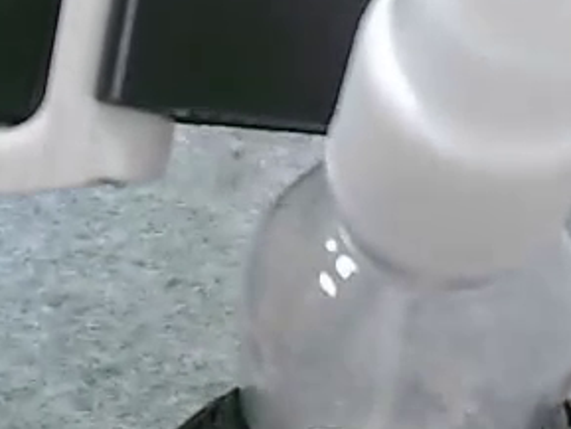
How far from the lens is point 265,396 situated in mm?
112

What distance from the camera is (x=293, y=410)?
0.109 metres

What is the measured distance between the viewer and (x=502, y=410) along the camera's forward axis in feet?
0.342

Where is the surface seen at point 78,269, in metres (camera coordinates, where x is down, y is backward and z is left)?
(0.029, -0.475, 0.105)

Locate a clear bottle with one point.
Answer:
(419, 354)

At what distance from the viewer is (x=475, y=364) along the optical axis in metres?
0.098

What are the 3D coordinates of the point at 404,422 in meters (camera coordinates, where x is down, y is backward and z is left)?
(0.024, -0.103, -0.014)

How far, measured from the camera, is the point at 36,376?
1.344ft

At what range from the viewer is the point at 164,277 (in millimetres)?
479

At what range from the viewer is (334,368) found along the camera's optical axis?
101 mm

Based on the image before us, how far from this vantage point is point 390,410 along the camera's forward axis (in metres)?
0.102

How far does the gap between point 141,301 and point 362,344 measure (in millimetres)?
375
